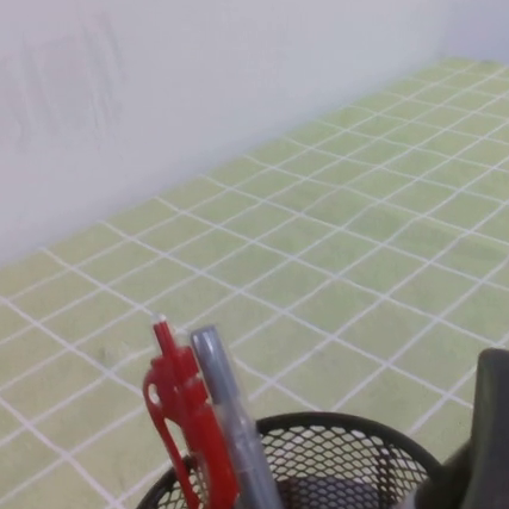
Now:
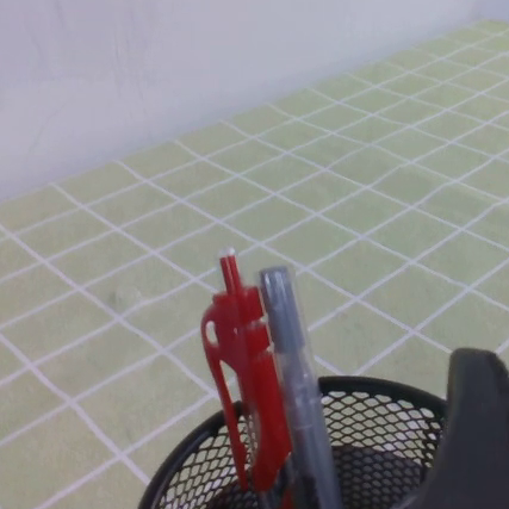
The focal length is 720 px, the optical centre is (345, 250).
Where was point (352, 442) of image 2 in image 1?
[315, 473]
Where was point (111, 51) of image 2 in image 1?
[90, 119]
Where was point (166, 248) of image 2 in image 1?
[151, 302]
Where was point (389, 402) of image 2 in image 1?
[343, 433]
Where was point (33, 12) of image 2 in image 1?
[14, 90]
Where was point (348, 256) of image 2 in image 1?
[323, 296]
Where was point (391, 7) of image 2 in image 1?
[356, 54]
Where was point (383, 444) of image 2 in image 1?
[343, 472]
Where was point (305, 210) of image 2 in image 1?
[282, 255]
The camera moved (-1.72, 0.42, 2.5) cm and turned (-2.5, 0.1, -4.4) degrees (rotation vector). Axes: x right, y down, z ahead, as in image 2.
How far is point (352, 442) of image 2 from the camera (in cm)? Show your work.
In image 1: (315, 473)
Lens distortion: small
Corrected for the turn = (315, 473) rotated by (2.5, -0.1, 4.4) degrees = (299, 436)
Parallax in x = 299 - 352 = -53 px
Pixels from centre = 299 - 345 = -46 px
Depth = (focal length * move right - pixels from centre * move ahead) / parallax = (720 * (-1.72) - (-46) * 2.5) / (-53) = (-1238.4 - (-115)) / (-53) = -1123.4 / (-53) = 21.2 cm
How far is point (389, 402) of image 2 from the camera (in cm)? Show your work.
In image 1: (343, 433)
Lens distortion: small
Corrected for the turn = (343, 433) rotated by (2.5, -0.1, 4.4) degrees = (329, 399)
Parallax in x = 329 - 389 = -60 px
Pixels from centre = 329 - 345 = -16 px
Depth = (focal length * move right - pixels from centre * move ahead) / parallax = (720 * (-1.72) - (-16) * 2.5) / (-60) = (-1238.4 - (-40)) / (-60) = -1198.4 / (-60) = 20.0 cm
